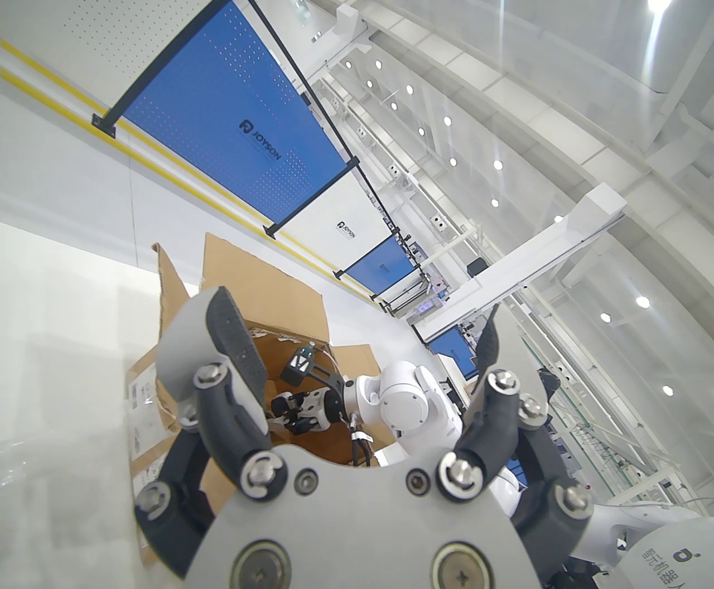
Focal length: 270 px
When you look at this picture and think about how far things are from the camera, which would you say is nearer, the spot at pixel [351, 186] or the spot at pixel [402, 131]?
spot at pixel [351, 186]
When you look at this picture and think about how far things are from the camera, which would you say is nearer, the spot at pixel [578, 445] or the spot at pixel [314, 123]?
spot at pixel [314, 123]
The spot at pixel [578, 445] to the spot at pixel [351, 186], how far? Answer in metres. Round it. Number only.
8.5
